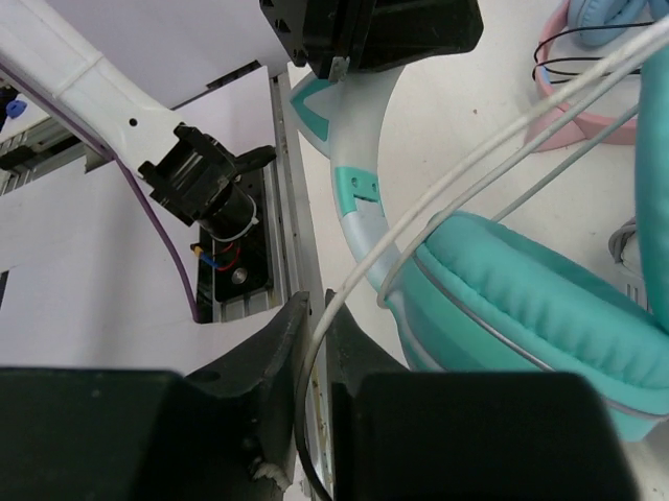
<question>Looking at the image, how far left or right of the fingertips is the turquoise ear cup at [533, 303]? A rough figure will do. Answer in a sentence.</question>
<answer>To line the gripper up with the turquoise ear cup at [533, 303], it needs to move 62 millimetres right.</answer>
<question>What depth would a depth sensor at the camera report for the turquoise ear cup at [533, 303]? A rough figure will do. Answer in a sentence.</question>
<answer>In this image, the depth of the turquoise ear cup at [533, 303] is roughly 114 millimetres.</answer>
